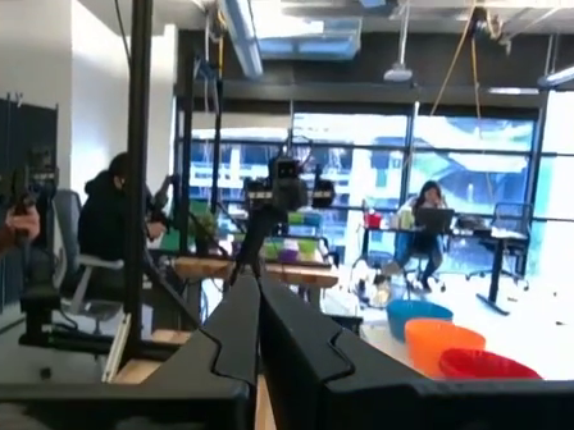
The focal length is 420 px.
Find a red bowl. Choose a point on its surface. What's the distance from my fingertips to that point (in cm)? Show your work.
Where the fingertips would meet: at (267, 299), depth: about 10.9 cm
Red bowl: at (486, 366), depth: about 60.1 cm
Ahead = object depth - fingertip depth = 60.1 - 10.9 = 49.2 cm
Right of the fingertips: about 36.6 cm
Down from the fingertips: about 18.4 cm
Total distance = sqrt(ahead^2 + right^2 + down^2) = sqrt(49.2^2 + 36.6^2 + 18.4^2) = 64.0 cm
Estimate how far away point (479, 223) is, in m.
4.780
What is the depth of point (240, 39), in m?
4.088
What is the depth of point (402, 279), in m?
4.468
